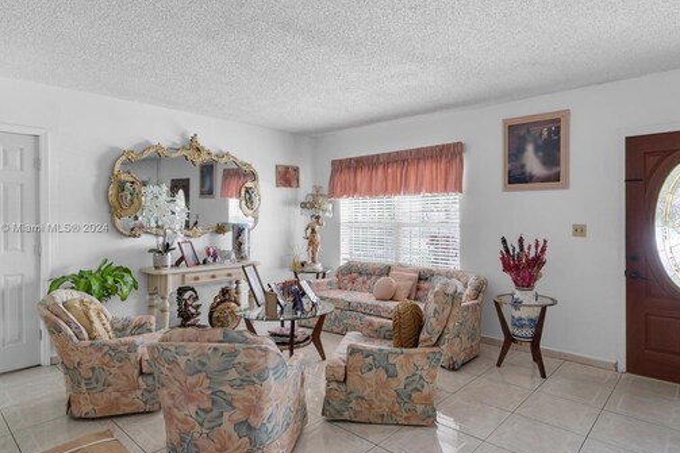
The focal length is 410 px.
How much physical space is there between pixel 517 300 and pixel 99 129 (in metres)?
4.39

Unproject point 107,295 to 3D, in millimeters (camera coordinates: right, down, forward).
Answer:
(-2185, 654, 4065)

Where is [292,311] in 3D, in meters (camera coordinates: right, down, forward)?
(-0.38, 0.70, 3.43)

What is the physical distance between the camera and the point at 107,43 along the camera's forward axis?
3.07 meters

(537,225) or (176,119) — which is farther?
(176,119)

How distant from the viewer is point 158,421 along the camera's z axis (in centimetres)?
288

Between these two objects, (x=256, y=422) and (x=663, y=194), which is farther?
(x=663, y=194)

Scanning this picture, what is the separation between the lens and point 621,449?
92.6 inches

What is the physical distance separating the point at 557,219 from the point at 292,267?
3309 millimetres

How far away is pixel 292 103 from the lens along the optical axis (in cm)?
449

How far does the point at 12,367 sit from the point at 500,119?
5.29 m

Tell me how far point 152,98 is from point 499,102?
3602mm

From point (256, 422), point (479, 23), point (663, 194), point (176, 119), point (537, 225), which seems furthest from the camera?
point (176, 119)

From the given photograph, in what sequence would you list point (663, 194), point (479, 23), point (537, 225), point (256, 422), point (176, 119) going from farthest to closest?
point (176, 119)
point (537, 225)
point (663, 194)
point (479, 23)
point (256, 422)

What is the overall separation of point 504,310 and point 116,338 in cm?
349

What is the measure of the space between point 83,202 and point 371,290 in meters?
3.22

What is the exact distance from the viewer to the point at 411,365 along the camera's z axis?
263 cm

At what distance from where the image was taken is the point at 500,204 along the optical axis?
4336 mm

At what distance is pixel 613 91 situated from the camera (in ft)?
11.7

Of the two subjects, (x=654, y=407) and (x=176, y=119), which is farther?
(x=176, y=119)

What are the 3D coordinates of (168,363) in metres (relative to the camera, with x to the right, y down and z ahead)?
(-0.81, 0.65, 2.02)

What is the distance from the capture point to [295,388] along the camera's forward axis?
243 cm

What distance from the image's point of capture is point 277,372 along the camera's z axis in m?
2.10
